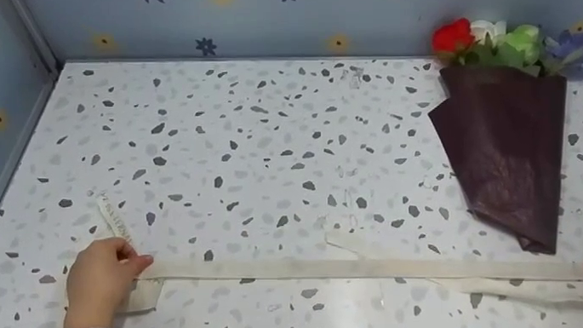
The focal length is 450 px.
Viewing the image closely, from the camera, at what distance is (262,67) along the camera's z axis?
2.608 feet

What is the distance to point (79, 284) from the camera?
0.482m

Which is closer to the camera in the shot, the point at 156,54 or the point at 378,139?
the point at 378,139

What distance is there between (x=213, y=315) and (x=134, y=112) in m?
0.374

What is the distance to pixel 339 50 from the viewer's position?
83.2cm

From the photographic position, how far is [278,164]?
655 millimetres

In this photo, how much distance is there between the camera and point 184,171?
655mm

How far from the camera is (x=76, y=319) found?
0.449 metres

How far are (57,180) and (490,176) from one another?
0.607m

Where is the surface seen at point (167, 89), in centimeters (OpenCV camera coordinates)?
(-20.4, -12.2, 77.2)

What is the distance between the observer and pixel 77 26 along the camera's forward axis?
82.0 cm

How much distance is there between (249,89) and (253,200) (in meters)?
0.225

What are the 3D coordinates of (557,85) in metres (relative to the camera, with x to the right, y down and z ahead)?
(0.422, -0.125, 0.701)

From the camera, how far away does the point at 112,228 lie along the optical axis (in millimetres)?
597

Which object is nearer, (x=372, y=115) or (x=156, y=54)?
(x=372, y=115)

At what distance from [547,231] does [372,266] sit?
232mm

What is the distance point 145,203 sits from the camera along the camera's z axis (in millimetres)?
622

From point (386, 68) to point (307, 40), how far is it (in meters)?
0.150

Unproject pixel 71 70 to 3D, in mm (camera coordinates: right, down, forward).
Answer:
(-376, -158, 812)

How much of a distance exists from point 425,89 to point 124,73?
0.508 m
